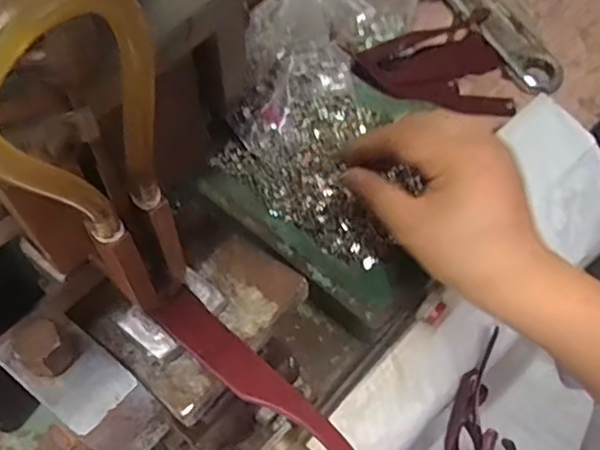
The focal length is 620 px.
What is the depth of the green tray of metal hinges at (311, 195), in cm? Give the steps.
Opposite edges: (227, 117), (429, 281)
Physical size ≈ 17.7 cm
Apparent size = √((429 - 227)² + (281 - 117)²) = 260 px
Depth = focal length × physical size / apparent size = 620 × 17.7 / 260 = 42.2 cm
